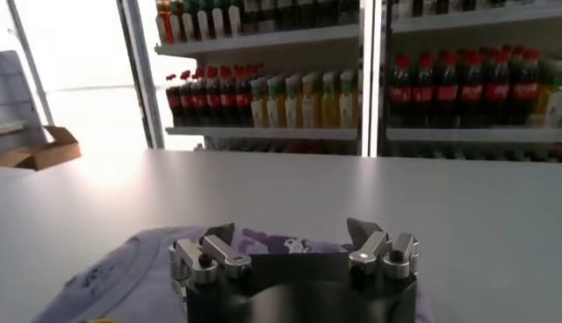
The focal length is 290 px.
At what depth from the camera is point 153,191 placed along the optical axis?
1.655 ft

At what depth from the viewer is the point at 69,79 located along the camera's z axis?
2.421m

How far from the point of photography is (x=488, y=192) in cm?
41.2

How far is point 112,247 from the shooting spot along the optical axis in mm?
359

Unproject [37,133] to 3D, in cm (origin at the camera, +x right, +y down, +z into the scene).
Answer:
(-230.1, -29.0, 269.0)

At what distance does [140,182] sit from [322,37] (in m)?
0.790

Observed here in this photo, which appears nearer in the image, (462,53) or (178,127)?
(462,53)

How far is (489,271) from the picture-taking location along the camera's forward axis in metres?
0.275

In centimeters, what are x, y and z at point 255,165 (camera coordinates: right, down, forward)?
(-5.7, 0.1, 58.8)

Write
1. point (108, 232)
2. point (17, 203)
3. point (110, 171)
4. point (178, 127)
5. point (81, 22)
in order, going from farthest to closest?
point (81, 22), point (178, 127), point (110, 171), point (17, 203), point (108, 232)

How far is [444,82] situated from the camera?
3.100ft

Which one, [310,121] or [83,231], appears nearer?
[83,231]

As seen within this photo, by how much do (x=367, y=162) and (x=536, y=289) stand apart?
32.7 cm

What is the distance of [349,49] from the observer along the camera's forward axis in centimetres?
130.7

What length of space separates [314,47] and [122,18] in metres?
0.821

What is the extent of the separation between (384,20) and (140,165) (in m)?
0.803

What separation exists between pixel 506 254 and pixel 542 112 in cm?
85.4

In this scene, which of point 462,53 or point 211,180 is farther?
point 462,53

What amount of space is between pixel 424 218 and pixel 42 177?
739 mm

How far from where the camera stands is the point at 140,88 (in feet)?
4.158

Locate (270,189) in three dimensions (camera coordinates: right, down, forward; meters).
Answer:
(-0.023, 0.040, 0.479)

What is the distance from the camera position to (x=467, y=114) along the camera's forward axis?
0.954 metres

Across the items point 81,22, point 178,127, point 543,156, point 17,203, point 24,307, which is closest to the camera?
point 24,307
